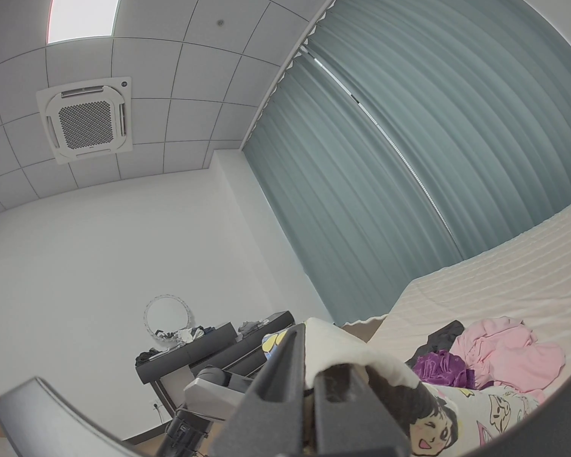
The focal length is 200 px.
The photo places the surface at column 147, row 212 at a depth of 2.19 m.
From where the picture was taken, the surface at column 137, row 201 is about 2.19 m away.
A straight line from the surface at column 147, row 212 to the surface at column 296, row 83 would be 2.33 m long.
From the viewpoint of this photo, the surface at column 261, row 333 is 1.86 m away.
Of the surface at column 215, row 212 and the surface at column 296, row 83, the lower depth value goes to the surface at column 296, row 83.
